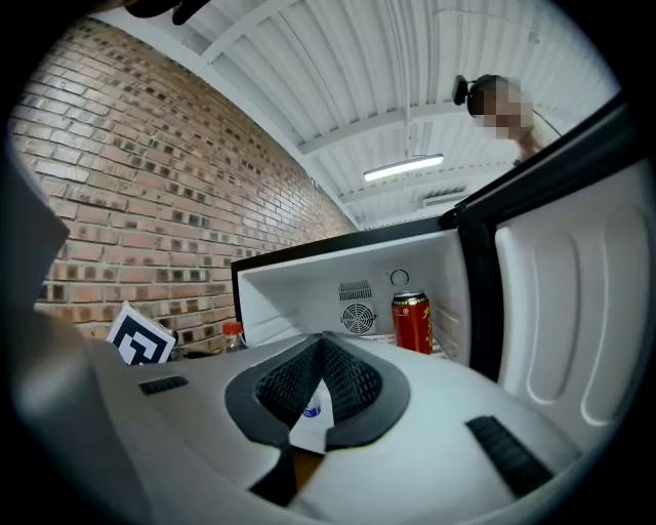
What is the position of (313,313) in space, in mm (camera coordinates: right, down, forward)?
(-46, 157, 438)

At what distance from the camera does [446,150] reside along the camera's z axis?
1650 millimetres

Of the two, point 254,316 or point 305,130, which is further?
point 305,130

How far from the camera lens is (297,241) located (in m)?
1.257

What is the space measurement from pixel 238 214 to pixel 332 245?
75.4 centimetres

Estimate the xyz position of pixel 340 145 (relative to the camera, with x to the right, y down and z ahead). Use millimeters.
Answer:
(136, -1298, 1522)

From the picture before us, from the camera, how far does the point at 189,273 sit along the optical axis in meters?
0.485

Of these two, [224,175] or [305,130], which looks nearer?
[224,175]

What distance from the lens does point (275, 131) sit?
1095 mm

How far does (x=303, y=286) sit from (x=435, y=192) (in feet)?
11.810

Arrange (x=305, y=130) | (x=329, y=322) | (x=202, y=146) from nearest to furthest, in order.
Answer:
(x=329, y=322), (x=202, y=146), (x=305, y=130)

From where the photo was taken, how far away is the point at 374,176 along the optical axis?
1.840m

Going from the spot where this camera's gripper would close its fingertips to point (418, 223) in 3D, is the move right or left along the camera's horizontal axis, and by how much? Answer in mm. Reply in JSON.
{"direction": "right", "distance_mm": 125}

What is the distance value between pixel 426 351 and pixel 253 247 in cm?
87.6

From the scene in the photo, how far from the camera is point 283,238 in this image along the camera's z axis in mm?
1088

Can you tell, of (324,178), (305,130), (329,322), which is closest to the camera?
(329,322)

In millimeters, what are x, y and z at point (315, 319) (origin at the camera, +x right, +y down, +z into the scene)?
(-40, 175, 433)

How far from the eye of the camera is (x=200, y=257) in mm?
540

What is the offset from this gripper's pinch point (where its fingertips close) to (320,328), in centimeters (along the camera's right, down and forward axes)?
(-1.8, 14.7, 31.8)

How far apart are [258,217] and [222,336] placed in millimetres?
680

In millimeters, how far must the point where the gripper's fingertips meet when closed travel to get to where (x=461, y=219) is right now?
185

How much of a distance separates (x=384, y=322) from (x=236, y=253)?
2.382 ft

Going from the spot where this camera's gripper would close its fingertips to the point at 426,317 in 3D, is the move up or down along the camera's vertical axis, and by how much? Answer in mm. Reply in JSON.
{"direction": "down", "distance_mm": 40}

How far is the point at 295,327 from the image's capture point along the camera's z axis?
41.3 cm

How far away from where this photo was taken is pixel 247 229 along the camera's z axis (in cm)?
79.7

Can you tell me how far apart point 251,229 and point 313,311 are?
64.4 cm

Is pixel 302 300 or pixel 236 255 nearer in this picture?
pixel 302 300
